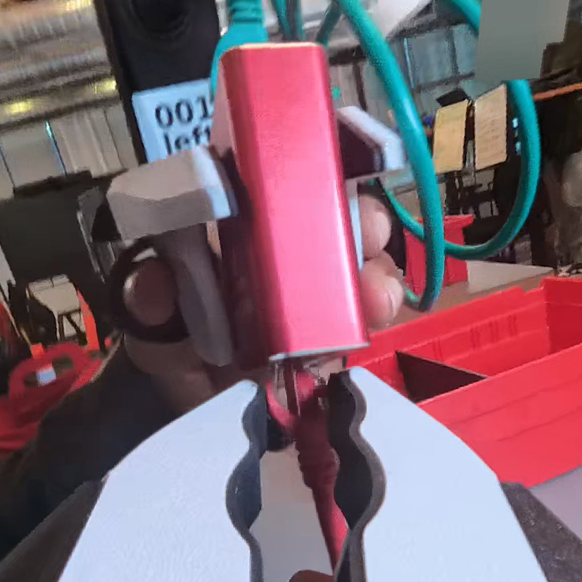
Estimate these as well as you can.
**Question:** What's the camera depth reading for the point at <516, 307>? I need it in m.
**Answer:** That's 0.610 m.

**Question:** What's the camera depth reading for the point at <181, 316>? I need it in m.
**Answer:** That's 0.181 m.

**Question:** What's the camera depth reading for the red bin at <580, 367>? I need it in m.
**Answer:** That's 0.391 m.

**Question:** What's the camera depth reading for the point at <56, 26>? I need it in m.
**Answer:** That's 5.444 m.

**Question:** What's the camera depth reading for the point at <498, 350>? I need it in m.
**Answer:** That's 0.602 m.

